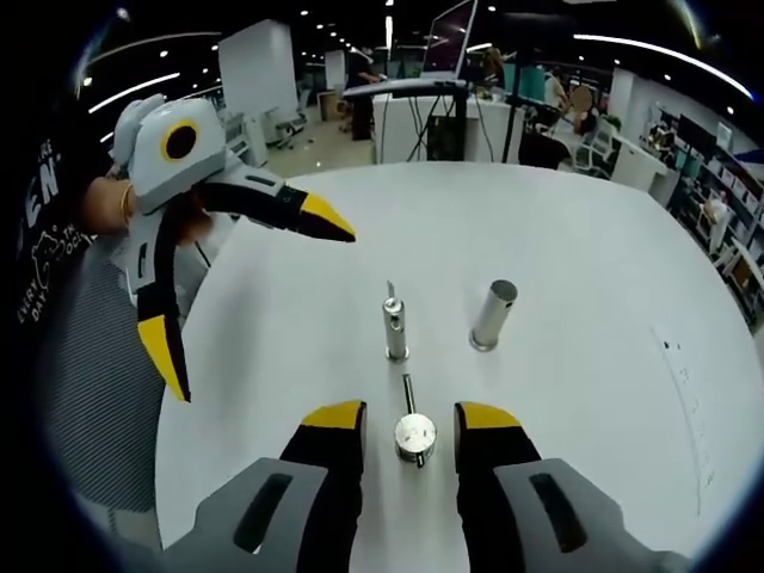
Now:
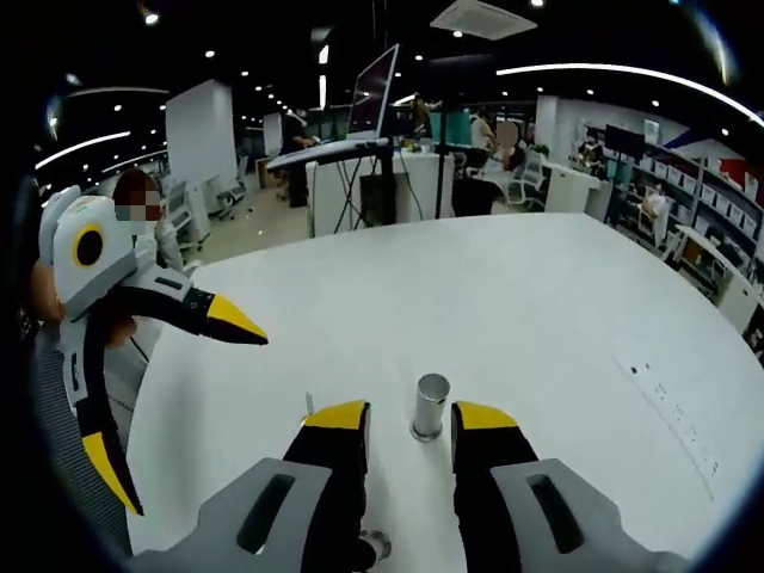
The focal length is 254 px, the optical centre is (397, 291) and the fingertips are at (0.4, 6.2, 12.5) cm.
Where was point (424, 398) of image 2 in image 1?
[494, 301]
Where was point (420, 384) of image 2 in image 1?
[493, 288]
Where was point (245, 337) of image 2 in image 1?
[333, 233]
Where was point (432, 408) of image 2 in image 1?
[499, 312]
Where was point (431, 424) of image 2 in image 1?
[491, 332]
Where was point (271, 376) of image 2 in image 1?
[341, 277]
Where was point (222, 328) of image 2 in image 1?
[312, 224]
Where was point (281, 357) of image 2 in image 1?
[352, 261]
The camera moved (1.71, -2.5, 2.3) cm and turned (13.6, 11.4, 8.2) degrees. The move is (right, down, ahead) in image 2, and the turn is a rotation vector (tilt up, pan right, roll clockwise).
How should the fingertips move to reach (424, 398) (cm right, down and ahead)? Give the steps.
Match in image 1: (494, 301)
Lens distortion: too large to triangulate
Depth by eye ≈ 13.7 cm
Right of the camera ≈ 1.5 cm
Down from the camera ≈ 6.2 cm
From the fingertips = (right, down, depth) - fingertips = (1.5, 6.2, 13.7) - (0.4, 6.2, 12.5) = (1.1, 0.0, 1.2) cm
Would closing now pinch that exact spot? maybe
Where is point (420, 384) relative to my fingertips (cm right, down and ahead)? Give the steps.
Match in image 1: (493, 288)
Lens distortion: too large to triangulate
Depth by eye ≈ 14.2 cm
Right of the camera ≈ 1.3 cm
Down from the camera ≈ 5.5 cm
From the fingertips = (right, down, depth) - fingertips = (1.3, 5.5, 14.2) - (0.4, 6.2, 12.5) = (0.9, -0.7, 1.7) cm
Would closing now pinch that exact spot? no
